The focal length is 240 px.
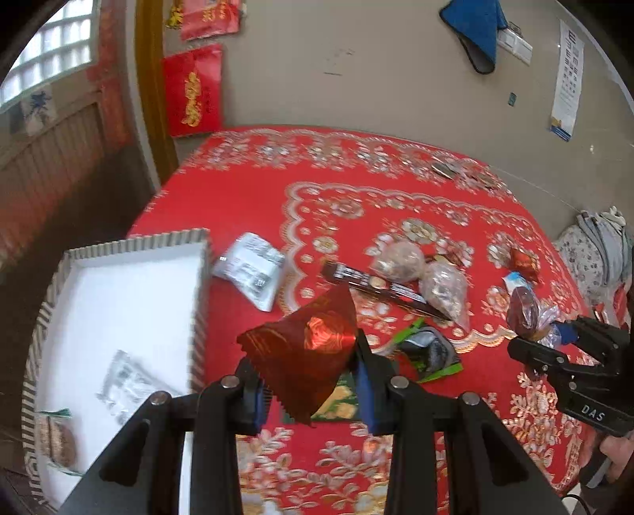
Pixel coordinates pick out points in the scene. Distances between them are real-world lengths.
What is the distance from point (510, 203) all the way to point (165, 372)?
72.4 cm

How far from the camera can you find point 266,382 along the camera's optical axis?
73mm

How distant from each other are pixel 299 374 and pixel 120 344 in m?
0.210

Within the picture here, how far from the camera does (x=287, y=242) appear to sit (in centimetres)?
27.8

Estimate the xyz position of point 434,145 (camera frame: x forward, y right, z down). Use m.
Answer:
(0.591, 0.361, -0.380)

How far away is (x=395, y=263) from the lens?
22.9cm

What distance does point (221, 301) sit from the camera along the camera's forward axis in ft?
0.726

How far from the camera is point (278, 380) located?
7.5 centimetres

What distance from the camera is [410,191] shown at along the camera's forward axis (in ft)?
1.264

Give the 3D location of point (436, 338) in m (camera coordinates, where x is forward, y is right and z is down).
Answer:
(0.178, 0.102, 0.055)

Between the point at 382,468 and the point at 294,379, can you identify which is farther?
the point at 382,468

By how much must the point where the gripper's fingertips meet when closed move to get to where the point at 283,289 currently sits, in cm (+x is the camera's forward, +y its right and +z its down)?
(10.6, -2.9, -1.8)

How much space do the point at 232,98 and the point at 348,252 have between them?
0.546m

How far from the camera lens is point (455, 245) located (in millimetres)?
307

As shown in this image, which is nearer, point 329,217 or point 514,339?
point 514,339

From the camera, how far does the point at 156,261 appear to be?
23.8 centimetres

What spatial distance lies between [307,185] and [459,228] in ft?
0.833

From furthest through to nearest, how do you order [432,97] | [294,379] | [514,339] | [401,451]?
[432,97] > [514,339] > [294,379] > [401,451]

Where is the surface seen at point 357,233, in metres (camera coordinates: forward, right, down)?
(0.298, 0.055, -0.048)

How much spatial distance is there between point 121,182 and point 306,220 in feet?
1.677

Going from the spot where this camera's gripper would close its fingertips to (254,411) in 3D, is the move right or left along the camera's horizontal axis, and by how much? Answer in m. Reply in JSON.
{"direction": "left", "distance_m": 0.019}

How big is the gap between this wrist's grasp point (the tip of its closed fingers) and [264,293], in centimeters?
9.7

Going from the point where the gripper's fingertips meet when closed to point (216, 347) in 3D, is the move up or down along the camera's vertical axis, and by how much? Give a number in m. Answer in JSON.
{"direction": "down", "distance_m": 0.030}

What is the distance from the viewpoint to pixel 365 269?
0.261 metres

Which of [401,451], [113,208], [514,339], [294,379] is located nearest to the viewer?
[401,451]

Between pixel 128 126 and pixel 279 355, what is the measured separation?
2.262ft

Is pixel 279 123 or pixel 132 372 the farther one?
pixel 279 123
